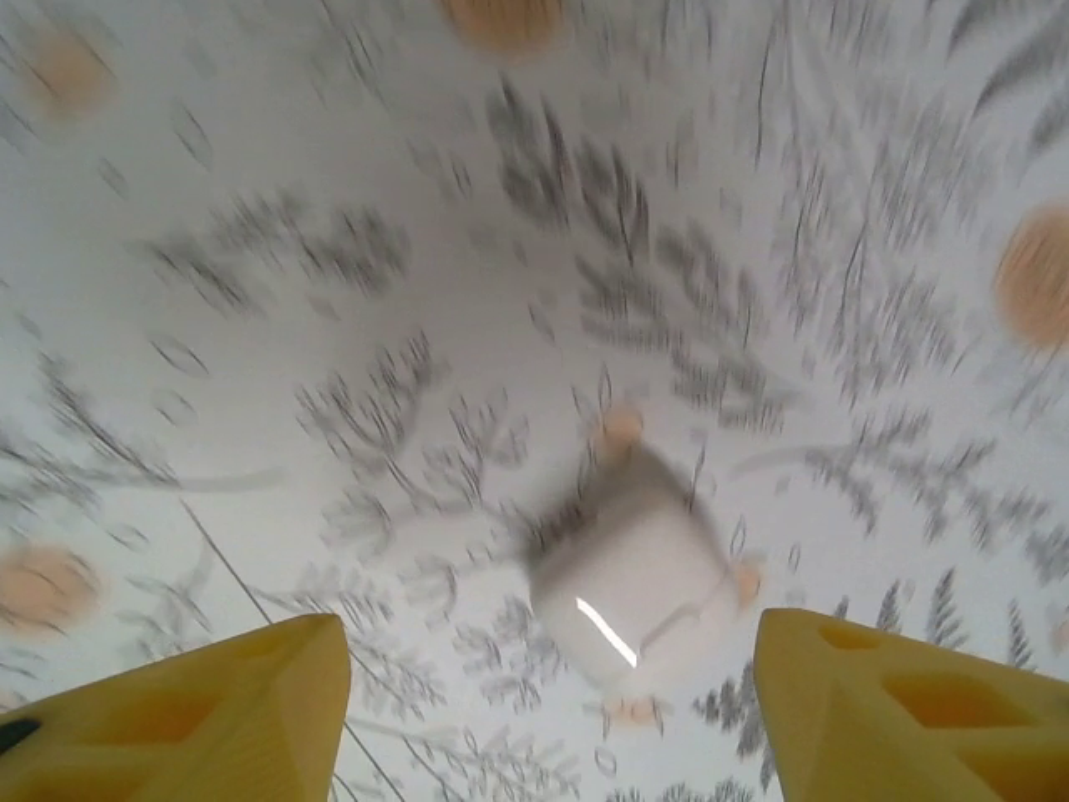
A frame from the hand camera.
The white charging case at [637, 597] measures 1.8 inches across.
